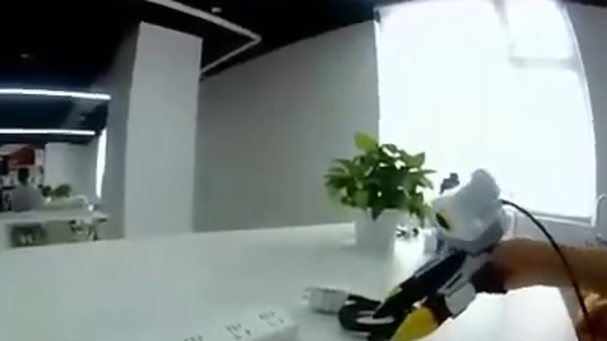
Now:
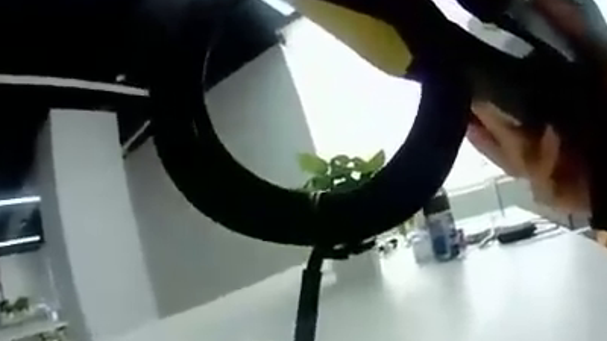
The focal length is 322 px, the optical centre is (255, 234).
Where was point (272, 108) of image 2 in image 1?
[351, 76]
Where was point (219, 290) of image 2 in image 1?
[254, 225]
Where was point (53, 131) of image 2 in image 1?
[140, 41]
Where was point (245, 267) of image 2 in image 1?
[289, 207]
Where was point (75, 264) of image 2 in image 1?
[129, 166]
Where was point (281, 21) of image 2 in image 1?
[381, 2]
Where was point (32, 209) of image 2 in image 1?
[97, 106]
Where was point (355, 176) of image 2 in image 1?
[398, 165]
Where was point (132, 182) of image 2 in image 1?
[203, 104]
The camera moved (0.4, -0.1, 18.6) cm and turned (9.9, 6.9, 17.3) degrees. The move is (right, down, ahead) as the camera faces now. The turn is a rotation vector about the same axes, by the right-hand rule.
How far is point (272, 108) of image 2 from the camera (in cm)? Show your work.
Same point in image 1: (351, 76)
Lens distortion: too large to triangulate
Depth by eye ≈ 257.9 cm
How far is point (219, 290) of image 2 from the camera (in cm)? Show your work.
Same point in image 1: (254, 225)
Lens distortion: small
With the camera's turn undone = (254, 225) rotated by (-9.9, -6.9, -17.3) degrees = (221, 287)
Disparity in y = 287 − 290 = -3 px, too small to triangulate
Depth by eye ≈ 325.6 cm
